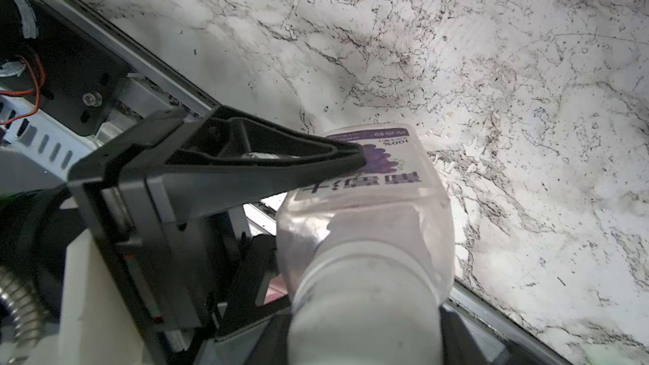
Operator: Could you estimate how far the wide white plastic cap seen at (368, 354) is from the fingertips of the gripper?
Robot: About 2.0 centimetres
